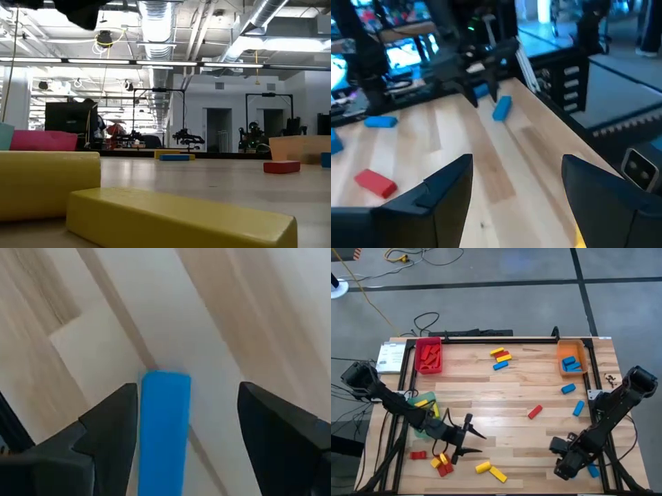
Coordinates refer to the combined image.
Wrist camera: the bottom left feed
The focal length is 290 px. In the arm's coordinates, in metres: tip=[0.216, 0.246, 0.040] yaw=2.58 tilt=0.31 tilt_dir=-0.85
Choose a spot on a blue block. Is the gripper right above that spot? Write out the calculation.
Blue block: at (166, 437)
Spot straight below the gripper: (203, 362)
Gap right in the picture ≈ -0.016 m
Gap up in the picture ≈ -0.037 m
Picture right, in the arm's axes = (cos(yaw), sin(yaw)) = (cos(2.58), sin(2.58)) = (-0.846, 0.533)
Picture up, in the arm's axes = (-sin(yaw), cos(yaw)) = (-0.533, -0.846)
Move = gap right · picture right + gap up · picture up = -0.016 · (-0.846, 0.533) + (-0.037) · (-0.533, -0.846) = (0.033, 0.023) m
Target = tip + move = (0.216, 0.246) + (0.033, 0.023) = (0.249, 0.269) m
Length of the move = √(0.033² + 0.023²) = 0.040 m
Lined up (within 0.02 m)? 0.040 ≥ 0.02, so no
